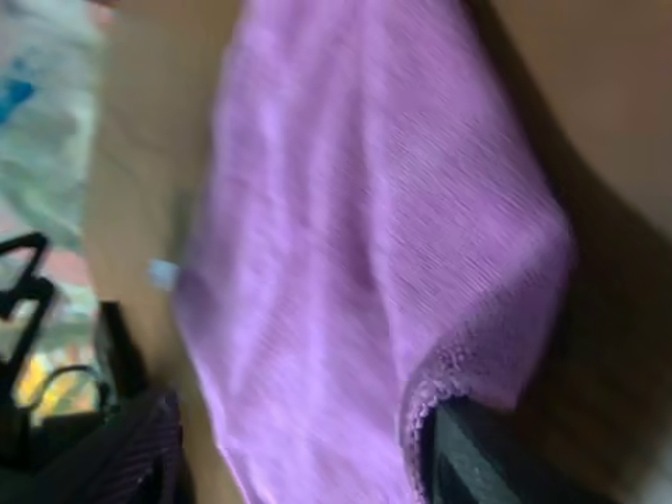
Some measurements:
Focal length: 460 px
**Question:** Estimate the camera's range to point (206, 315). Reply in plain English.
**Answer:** The z-distance from the camera to point (206, 315) is 28.3 cm.

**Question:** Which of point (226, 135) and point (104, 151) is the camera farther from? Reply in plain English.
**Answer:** Of point (226, 135) and point (104, 151), the one with the larger depth is point (104, 151).

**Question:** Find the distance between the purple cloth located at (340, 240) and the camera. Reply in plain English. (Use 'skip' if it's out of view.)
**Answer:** Measured from the camera, the purple cloth located at (340, 240) is 18.7 cm away.

